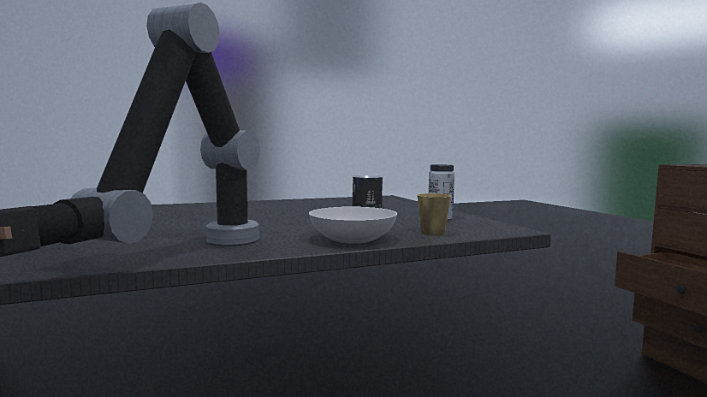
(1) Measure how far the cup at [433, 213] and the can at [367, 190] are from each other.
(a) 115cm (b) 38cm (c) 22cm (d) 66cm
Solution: c
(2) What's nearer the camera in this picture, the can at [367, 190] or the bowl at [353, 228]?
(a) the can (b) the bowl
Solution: b
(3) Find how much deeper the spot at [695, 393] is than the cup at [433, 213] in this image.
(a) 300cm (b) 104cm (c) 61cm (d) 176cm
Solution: c
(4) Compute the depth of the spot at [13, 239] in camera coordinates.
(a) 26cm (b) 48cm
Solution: b
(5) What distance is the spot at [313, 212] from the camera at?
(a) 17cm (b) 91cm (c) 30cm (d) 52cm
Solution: b
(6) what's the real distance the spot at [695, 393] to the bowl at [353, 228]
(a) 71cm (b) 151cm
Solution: b
